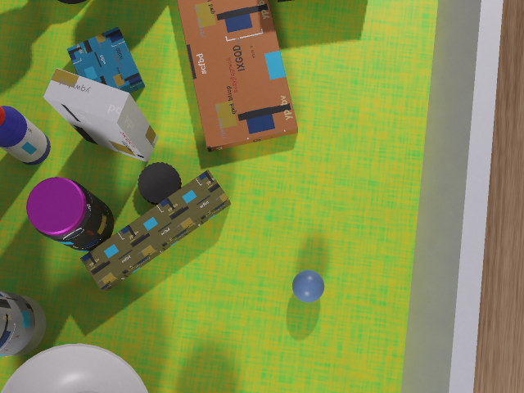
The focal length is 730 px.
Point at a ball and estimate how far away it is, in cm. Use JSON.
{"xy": [308, 286], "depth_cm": 87.9}
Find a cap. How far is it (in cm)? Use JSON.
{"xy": [158, 182], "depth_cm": 94.0}
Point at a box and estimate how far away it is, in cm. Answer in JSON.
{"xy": [101, 114], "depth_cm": 79.5}
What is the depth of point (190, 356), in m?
0.91
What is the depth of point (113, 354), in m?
0.85
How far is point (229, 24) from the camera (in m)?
0.97
